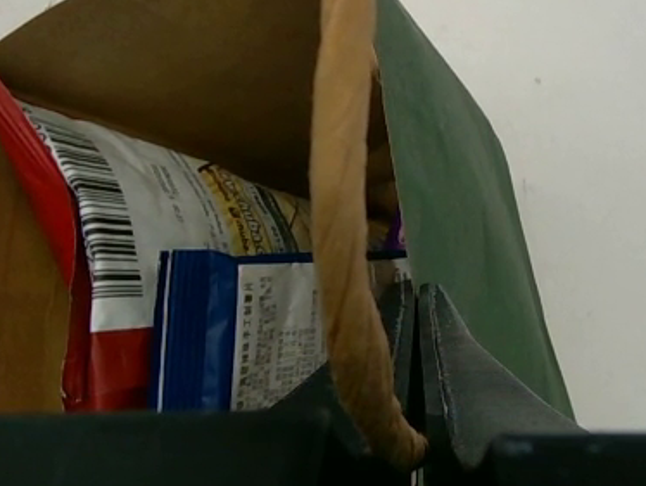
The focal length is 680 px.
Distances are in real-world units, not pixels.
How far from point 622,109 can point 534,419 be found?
51.4cm

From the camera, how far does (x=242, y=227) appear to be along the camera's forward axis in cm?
25.8

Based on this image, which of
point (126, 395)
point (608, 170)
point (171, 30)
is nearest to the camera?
point (126, 395)

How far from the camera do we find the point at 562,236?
45.5cm

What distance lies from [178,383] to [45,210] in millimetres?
65

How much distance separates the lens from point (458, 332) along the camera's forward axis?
0.11 m

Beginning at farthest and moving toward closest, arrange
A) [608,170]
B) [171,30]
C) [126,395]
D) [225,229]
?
[608,170], [225,229], [171,30], [126,395]

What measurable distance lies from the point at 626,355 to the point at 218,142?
1.043 feet

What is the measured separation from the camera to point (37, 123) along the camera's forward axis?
0.693ft

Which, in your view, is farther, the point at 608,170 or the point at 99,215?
the point at 608,170

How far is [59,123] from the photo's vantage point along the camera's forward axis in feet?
0.72

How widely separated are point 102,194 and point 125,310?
0.04m

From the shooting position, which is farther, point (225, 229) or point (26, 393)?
point (225, 229)

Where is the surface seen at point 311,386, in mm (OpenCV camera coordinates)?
(-1, 19, 91)

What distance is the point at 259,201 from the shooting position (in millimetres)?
278

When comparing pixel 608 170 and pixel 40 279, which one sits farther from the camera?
pixel 608 170

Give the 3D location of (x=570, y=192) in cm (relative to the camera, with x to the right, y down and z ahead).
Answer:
(17.6, -3.5, 46.4)

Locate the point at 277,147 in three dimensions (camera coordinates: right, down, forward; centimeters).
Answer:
(-1.8, -3.9, 28.2)

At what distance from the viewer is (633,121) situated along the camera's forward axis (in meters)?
0.48

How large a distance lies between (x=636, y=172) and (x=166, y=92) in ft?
1.21

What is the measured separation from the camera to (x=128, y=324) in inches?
7.89

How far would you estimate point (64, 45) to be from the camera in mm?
214
